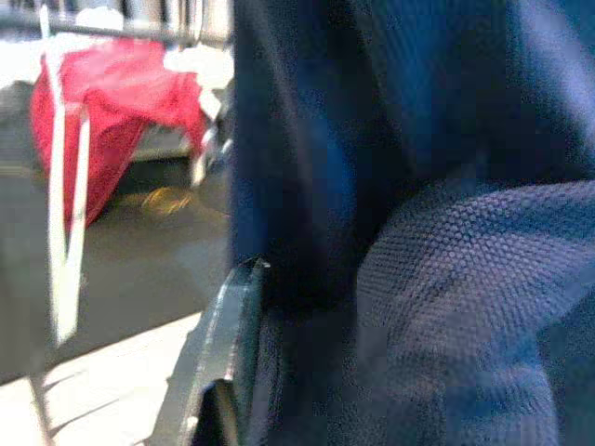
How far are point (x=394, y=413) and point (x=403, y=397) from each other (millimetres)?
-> 4 millimeters.
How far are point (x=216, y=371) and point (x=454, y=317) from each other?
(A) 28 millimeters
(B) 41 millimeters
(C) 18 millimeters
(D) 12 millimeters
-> B
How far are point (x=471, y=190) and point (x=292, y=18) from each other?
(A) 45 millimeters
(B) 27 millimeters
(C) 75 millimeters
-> A
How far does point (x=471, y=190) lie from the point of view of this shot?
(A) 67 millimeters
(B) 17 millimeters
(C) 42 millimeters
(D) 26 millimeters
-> A
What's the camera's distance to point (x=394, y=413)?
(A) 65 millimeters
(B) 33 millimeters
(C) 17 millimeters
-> A
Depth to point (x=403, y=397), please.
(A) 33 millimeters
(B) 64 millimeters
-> B
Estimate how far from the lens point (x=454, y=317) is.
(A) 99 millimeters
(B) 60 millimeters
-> B
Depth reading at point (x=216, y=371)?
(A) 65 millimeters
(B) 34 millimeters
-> A
